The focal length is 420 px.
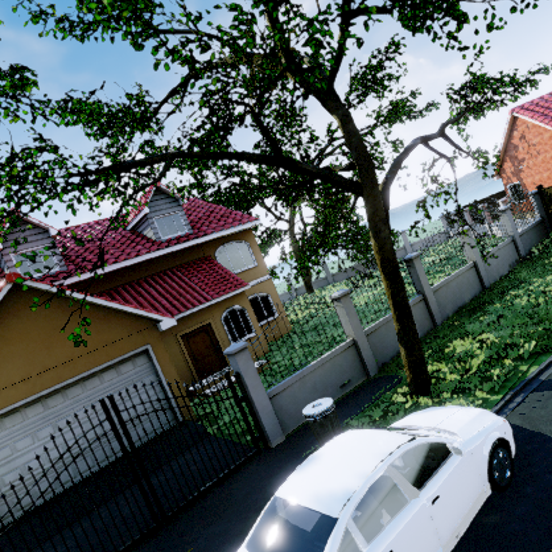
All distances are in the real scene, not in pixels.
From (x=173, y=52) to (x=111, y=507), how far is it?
9.47 m

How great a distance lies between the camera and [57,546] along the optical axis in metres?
8.68

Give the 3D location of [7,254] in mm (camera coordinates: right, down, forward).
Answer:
(-10263, -767, 16460)

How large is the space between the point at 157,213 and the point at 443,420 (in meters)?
17.1

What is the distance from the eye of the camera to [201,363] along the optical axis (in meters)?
17.7

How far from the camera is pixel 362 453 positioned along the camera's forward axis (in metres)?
5.00

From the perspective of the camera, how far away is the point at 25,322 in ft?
36.3

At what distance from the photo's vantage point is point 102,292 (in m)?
18.1

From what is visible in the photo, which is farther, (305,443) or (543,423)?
(305,443)

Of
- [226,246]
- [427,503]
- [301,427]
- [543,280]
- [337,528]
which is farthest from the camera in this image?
[226,246]

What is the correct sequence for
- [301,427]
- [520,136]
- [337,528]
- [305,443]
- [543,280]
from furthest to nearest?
[520,136], [543,280], [301,427], [305,443], [337,528]

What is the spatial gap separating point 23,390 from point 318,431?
775 centimetres

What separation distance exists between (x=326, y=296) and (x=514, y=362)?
23530 mm

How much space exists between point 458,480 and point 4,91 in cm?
1111

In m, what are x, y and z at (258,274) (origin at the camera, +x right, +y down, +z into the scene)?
(-0.95, -0.02, 22.78)

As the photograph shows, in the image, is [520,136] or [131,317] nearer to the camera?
[131,317]

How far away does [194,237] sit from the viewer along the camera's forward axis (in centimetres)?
2109

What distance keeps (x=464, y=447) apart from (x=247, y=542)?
2924mm

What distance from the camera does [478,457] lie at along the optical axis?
5.27m

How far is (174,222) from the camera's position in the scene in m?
20.7

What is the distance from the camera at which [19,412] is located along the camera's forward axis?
10639 mm

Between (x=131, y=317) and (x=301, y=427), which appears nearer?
(x=301, y=427)

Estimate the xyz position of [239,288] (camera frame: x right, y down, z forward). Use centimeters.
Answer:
(-163, 64, 1911)
